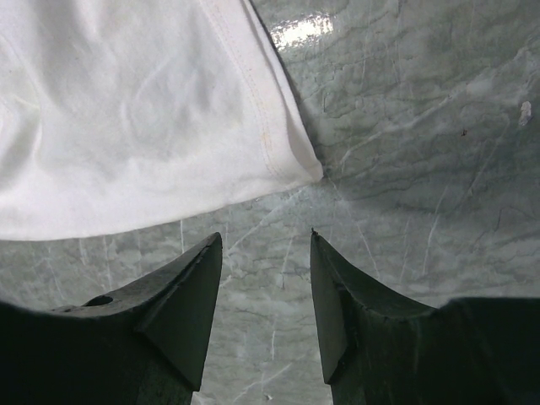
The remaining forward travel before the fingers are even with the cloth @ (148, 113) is 67 millimetres.
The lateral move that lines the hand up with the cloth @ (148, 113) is 64 millimetres left.
